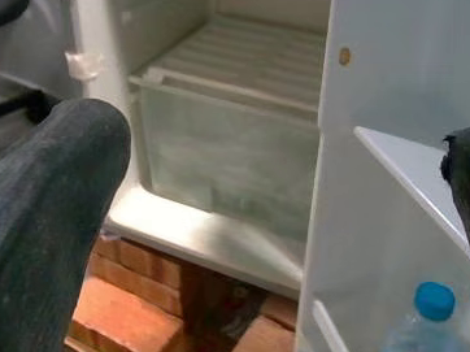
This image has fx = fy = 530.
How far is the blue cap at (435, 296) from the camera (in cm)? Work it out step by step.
Actual size ≈ 3.0 cm
Opposite edges: (428, 319), (440, 284)
Size in pixels = sqrt((440 - 428)^2 + (319 - 284)^2) = 37 px
Depth = focal length * actual size / size in pixels = 530 * 3.0 / 37 = 43.0 cm
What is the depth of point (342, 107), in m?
0.441
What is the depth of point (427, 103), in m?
0.432
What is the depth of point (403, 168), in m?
0.391
